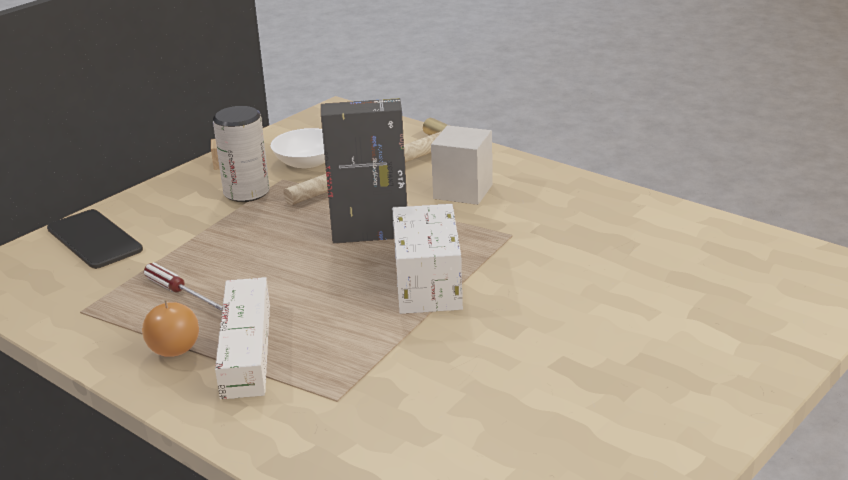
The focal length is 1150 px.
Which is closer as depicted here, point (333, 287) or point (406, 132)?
point (333, 287)

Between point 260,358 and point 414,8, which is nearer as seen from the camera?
point 260,358

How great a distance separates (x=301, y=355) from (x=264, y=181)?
1.341ft

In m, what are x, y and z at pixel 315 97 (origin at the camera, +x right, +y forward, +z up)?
(-0.404, 4.286, 0.531)

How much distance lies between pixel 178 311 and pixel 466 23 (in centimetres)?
385.1

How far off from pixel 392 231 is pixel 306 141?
1.076 ft

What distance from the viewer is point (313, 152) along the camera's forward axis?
1.755 meters

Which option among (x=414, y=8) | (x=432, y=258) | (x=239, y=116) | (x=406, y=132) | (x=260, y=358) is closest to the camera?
(x=260, y=358)

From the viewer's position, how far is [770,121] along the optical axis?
12.853 ft

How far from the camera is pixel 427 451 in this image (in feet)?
3.716

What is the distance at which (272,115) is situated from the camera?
13.619 feet

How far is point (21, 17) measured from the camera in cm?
168.4

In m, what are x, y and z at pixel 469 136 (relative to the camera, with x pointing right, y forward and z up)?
(0.063, 1.584, 0.142)

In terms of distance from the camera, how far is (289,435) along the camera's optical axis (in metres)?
1.164

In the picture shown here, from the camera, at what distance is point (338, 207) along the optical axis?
147.9 cm

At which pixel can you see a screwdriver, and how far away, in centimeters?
(173,282), 140.1 centimeters

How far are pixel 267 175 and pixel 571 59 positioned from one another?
3062 mm

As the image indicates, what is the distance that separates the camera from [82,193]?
1.857 m
